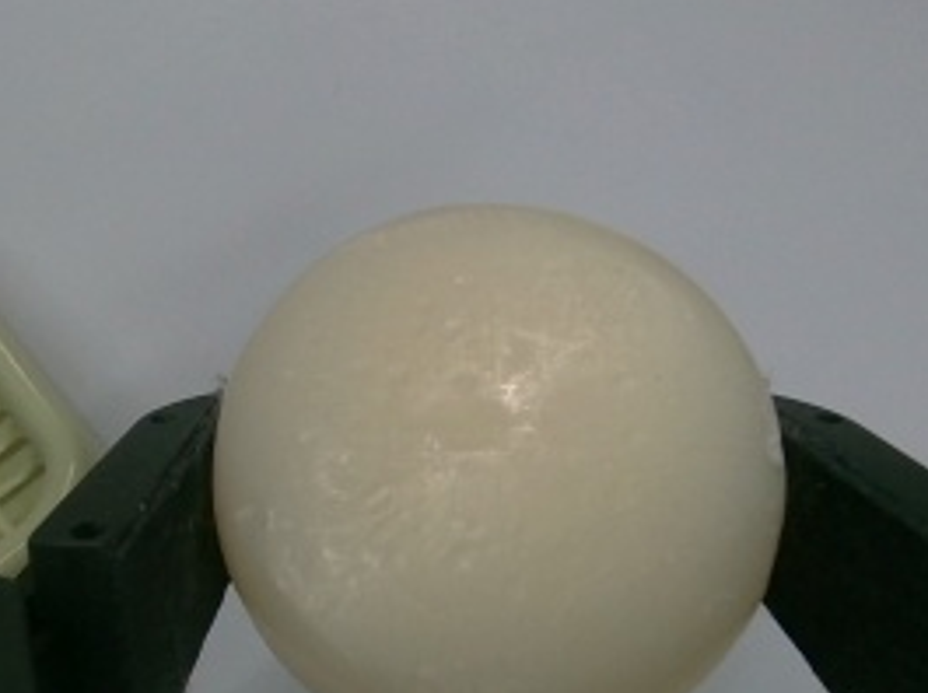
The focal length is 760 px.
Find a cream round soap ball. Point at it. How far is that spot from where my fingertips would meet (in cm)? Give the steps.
Where the fingertips would meet: pixel (471, 442), depth ~ 11.2 cm
Cream round soap ball: pixel (499, 481), depth ~ 7.1 cm
Forward = object depth - fingertip depth = 7.1 - 11.2 = -4.1 cm
Right of the fingertips ~ -0.1 cm
Down from the fingertips ~ 0.1 cm
Distance = sqrt(forward**2 + right**2 + down**2) = sqrt((-4.1)**2 + (-0.1)**2 + 0.1**2) = 4.1 cm
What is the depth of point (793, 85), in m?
0.241
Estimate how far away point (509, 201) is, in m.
0.222
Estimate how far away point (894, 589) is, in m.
0.071
